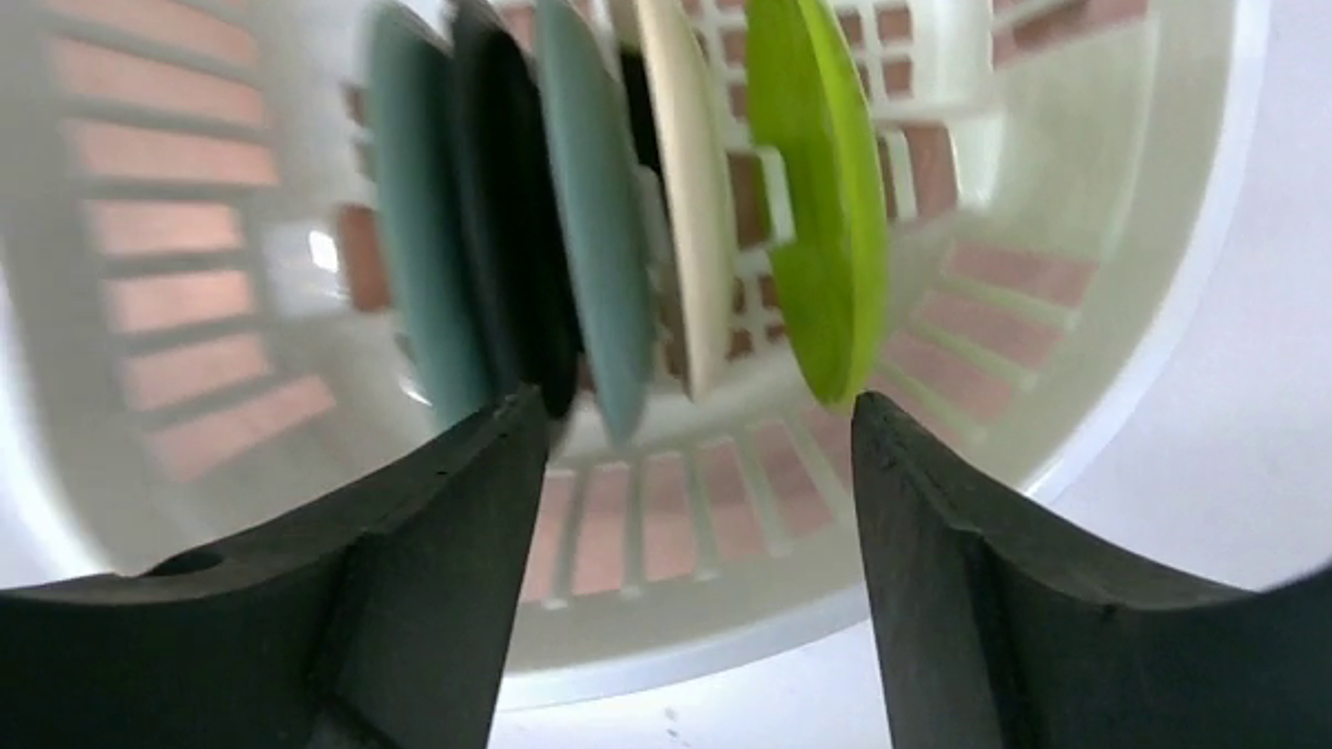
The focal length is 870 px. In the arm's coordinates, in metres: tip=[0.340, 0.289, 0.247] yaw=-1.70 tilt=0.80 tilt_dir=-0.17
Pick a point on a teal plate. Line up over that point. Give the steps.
Teal plate: at (411, 67)
Spot straight below the gripper: (696, 346)
Error right in the image ~ -0.075 m
Error up in the image ~ 0.075 m
Image right, in the arm's axes = (cos(yaw), sin(yaw)) = (cos(-1.70), sin(-1.70)) = (-0.129, -0.992)
Image up, in the arm's axes = (-sin(yaw), cos(yaw)) = (0.992, -0.129)
Move = error right * image right + error up * image up = -0.075 * (-0.129, -0.992) + 0.075 * (0.992, -0.129) = (0.084, 0.065) m
New position = tip + move = (0.340, 0.289) + (0.084, 0.065) = (0.424, 0.354) m
Distance to move = sqrt(0.084**2 + 0.065**2) = 0.106 m
Lined up to begin with (within 0.02 m)? 0.106 >= 0.02, so no
